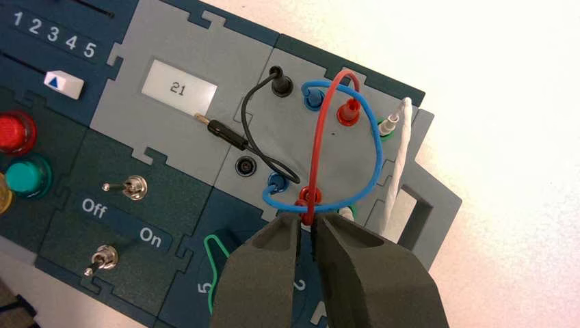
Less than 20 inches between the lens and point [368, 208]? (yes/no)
yes
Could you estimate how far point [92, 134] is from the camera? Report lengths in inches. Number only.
8.0
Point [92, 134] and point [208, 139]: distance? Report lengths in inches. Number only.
3.3
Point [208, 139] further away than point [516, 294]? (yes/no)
no
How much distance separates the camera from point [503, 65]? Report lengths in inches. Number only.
10.0
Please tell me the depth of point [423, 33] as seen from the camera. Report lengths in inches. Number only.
10.2
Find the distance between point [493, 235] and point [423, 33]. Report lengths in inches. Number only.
7.6
